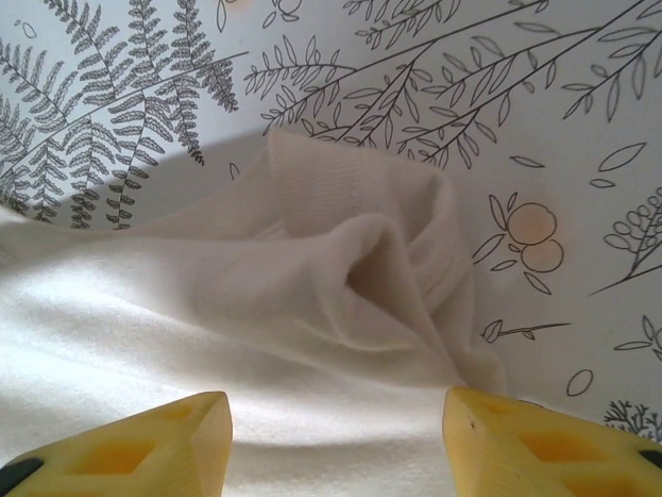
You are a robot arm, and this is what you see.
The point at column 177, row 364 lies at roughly 11.4 cm from the camera.
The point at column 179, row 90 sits 12.8 cm from the camera.
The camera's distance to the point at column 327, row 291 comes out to 9.1 cm.
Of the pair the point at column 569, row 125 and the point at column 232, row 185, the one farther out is the point at column 232, row 185.
